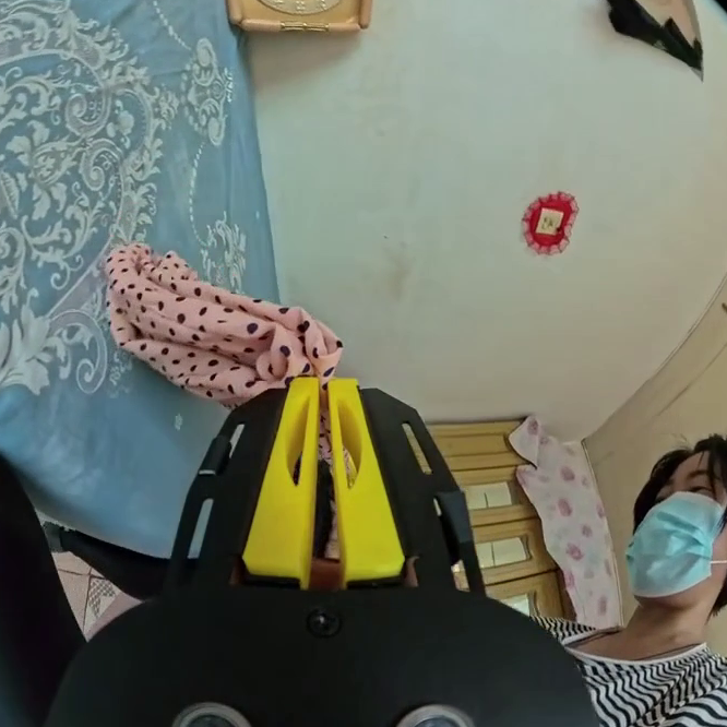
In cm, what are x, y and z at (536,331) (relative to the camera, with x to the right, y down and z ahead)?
(108.9, -21.6, 178.0)

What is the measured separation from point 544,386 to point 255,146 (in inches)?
96.22

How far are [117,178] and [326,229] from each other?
1.020m

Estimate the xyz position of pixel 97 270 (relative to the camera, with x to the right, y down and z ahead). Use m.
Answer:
(-0.313, -0.122, 0.272)

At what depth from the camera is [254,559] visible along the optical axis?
5.6cm

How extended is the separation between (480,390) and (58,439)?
7.764 ft

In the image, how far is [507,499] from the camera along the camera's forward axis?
7.078 feet

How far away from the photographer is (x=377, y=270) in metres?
1.423

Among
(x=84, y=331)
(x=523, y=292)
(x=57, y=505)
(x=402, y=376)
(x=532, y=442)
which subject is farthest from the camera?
(x=532, y=442)

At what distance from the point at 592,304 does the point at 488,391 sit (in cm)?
98.7

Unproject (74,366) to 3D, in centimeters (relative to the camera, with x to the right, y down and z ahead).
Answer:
(-30.9, -0.5, 23.6)

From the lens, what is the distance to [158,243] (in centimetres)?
41.5

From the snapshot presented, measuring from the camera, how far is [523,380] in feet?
7.143

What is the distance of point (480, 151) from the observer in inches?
39.70

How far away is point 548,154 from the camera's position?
0.993 metres

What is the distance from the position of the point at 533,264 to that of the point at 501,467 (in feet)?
5.267

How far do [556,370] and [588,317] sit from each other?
53.5 cm

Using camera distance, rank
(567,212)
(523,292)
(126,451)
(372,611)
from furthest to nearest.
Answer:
(523,292), (567,212), (126,451), (372,611)

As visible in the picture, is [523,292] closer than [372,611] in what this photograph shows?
No

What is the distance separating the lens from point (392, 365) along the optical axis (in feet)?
6.457

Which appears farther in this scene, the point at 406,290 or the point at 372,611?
the point at 406,290

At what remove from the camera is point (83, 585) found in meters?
0.627

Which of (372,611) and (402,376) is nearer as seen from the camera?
(372,611)
